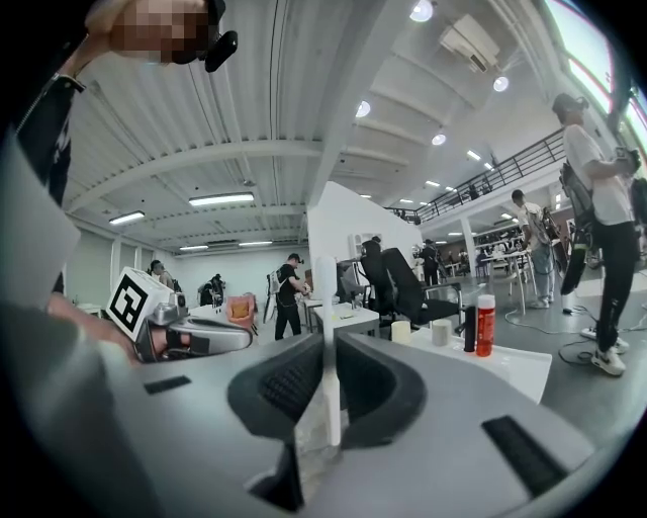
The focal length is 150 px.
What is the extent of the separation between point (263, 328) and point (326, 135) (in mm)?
4079

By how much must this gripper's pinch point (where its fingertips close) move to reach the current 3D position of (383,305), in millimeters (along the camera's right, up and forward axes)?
(586, -459, 1459)

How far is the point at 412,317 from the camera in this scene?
101.8cm

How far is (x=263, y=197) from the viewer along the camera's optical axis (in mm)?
3001

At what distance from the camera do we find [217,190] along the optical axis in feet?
7.708

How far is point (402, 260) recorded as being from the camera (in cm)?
103.5

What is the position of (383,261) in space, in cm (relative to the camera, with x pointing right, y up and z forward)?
(53.0, -3.7, 146.6)

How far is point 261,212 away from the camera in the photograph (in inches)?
135.87

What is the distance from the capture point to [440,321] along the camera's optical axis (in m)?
0.560

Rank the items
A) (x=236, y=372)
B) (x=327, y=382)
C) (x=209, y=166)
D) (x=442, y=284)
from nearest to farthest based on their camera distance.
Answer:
(x=236, y=372)
(x=327, y=382)
(x=442, y=284)
(x=209, y=166)

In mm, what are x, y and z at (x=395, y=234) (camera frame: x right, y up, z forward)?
(1978, 714, 4373)

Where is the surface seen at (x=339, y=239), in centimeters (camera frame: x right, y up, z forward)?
(20.7, 43.0, 350.3)

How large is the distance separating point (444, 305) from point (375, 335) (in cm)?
66.2

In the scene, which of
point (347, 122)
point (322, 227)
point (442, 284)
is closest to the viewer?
point (442, 284)

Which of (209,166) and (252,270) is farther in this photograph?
(252,270)

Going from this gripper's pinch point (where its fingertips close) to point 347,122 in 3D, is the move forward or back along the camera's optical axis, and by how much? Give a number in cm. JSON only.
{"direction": "forward", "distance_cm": 118.1}

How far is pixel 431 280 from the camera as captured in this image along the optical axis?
153.01 inches

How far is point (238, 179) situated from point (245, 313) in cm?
270.1

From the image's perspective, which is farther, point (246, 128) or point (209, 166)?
point (209, 166)

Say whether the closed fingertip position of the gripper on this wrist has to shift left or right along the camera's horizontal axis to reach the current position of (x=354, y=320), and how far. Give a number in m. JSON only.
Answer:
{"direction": "right", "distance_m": 0.197}

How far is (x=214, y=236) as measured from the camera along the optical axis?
168.67 inches

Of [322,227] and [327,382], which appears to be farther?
[322,227]

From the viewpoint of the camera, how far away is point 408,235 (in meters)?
4.609

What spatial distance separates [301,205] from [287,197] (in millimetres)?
482

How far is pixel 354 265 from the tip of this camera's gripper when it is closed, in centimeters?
264.8

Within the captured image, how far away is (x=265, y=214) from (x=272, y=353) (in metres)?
3.980

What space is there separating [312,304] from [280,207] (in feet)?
8.278
